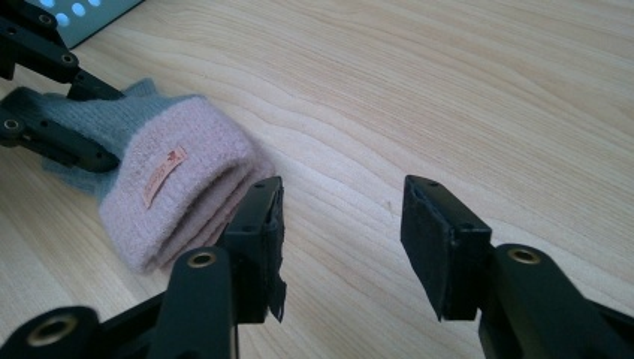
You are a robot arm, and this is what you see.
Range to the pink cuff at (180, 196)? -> ~14.9 cm
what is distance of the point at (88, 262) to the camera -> ~17.6 cm
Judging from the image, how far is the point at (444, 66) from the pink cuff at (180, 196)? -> ~19.3 cm
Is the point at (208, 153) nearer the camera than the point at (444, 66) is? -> yes
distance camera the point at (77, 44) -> ~27.5 cm
